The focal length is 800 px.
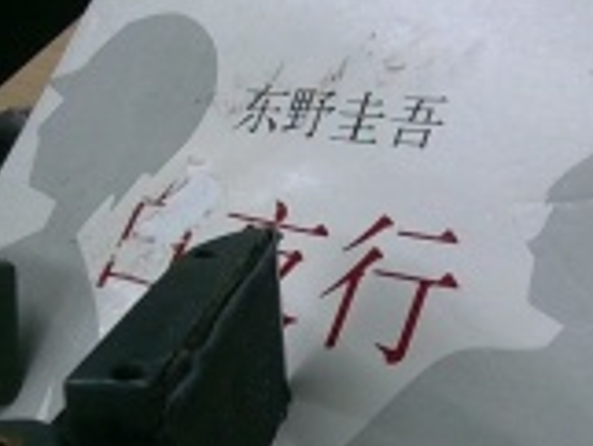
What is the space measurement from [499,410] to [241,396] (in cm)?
2.8

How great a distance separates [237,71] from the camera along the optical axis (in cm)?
16.0

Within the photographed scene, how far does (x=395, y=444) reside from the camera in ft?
0.30

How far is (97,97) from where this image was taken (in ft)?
0.60

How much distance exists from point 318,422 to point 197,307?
0.03 m

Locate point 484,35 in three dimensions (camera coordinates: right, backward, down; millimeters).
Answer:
(28, -117, -28)

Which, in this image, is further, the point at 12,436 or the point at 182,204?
the point at 182,204

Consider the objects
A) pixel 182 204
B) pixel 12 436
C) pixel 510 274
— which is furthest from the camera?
pixel 182 204

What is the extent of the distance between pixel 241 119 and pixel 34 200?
5.1 cm

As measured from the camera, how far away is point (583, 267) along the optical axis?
0.09 m

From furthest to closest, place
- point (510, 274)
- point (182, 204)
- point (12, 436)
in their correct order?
1. point (182, 204)
2. point (510, 274)
3. point (12, 436)

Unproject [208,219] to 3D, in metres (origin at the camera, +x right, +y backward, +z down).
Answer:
(-0.013, -0.135, -0.001)

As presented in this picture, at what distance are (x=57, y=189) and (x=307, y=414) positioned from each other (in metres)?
0.09

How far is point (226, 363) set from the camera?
81mm

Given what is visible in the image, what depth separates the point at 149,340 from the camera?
2.96 inches

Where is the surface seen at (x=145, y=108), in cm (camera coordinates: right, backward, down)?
(-2.9, -17.3, -2.3)

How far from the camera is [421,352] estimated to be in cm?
9.4

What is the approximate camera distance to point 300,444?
97 millimetres

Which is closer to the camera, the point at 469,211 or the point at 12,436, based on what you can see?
the point at 12,436

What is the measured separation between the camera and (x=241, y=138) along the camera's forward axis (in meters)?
0.15

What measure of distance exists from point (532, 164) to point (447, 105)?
0.02m

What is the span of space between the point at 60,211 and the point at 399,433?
0.10 meters
